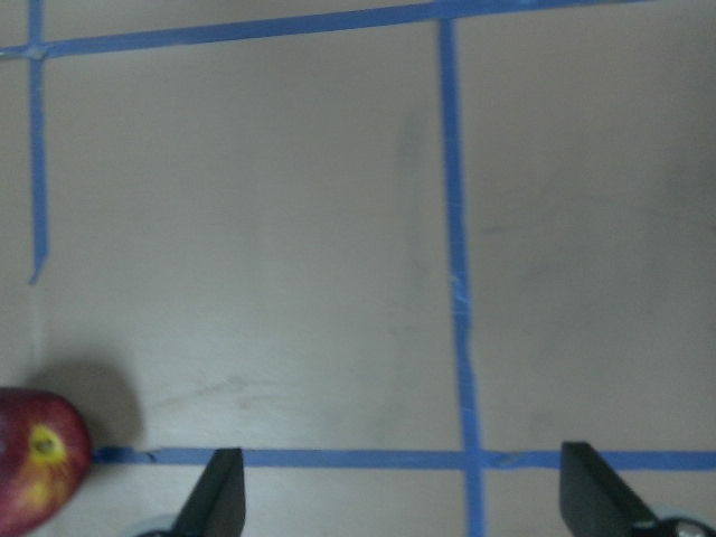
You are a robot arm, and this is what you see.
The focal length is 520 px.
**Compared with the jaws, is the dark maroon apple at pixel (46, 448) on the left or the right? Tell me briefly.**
It's left for the dark maroon apple at pixel (46, 448).

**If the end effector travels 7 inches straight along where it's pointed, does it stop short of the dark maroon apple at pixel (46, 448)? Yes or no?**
no

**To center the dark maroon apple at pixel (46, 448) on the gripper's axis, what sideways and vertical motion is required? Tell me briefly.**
Shift 7.0 inches left and 1.9 inches down.

